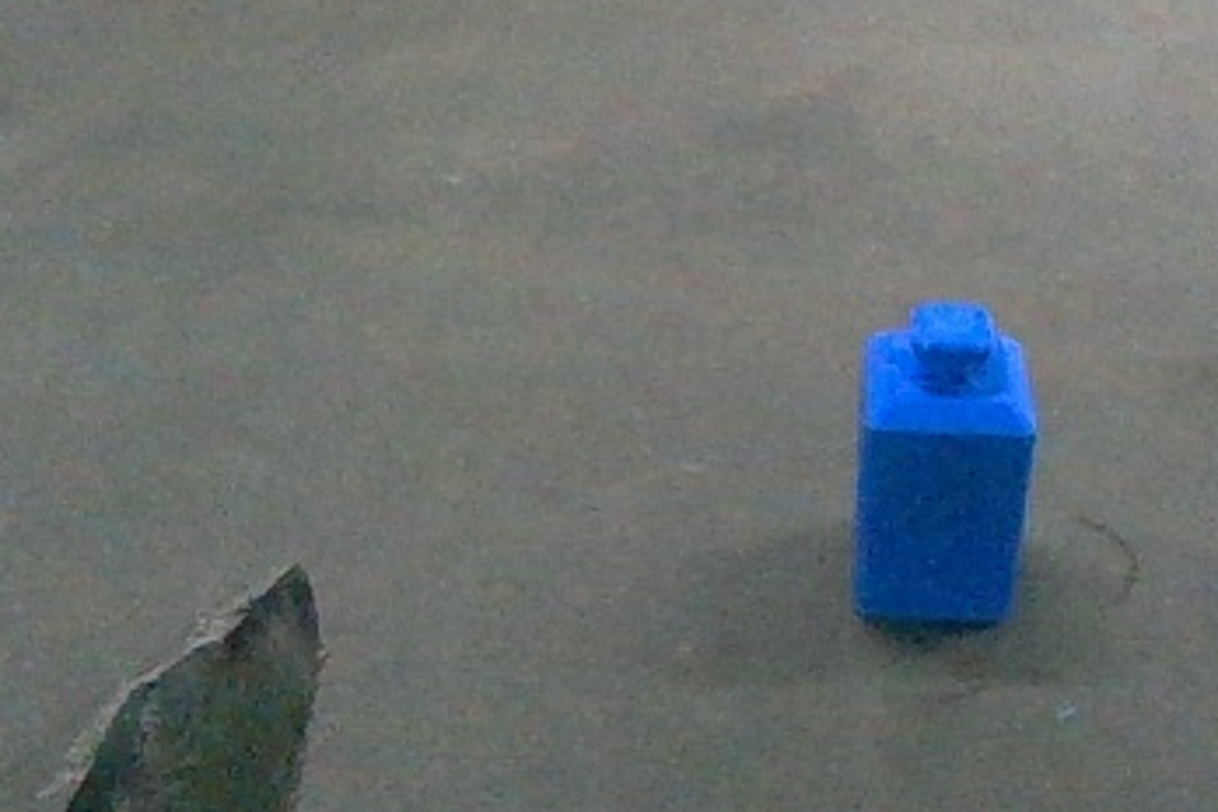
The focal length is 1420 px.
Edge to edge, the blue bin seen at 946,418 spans 2 in.
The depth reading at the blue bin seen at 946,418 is 15 in.
